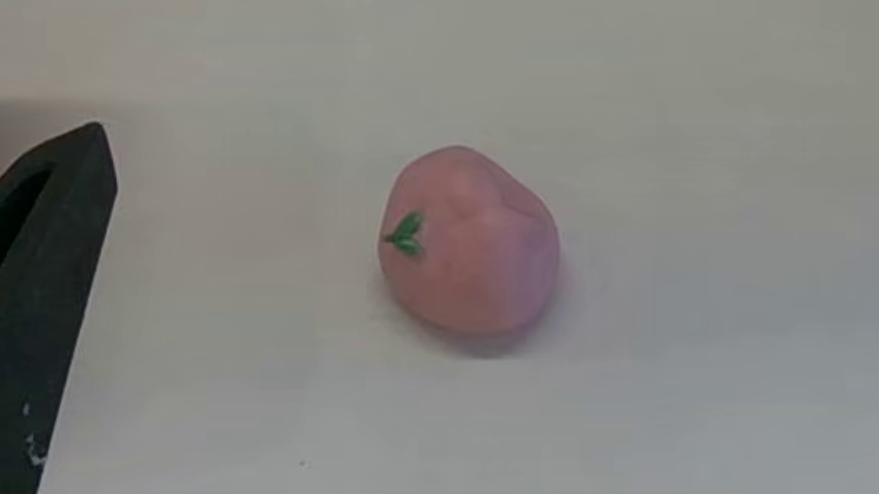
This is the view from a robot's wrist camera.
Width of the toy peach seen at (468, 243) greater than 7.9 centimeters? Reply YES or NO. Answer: NO
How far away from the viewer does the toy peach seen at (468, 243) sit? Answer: Approximately 0.308 meters
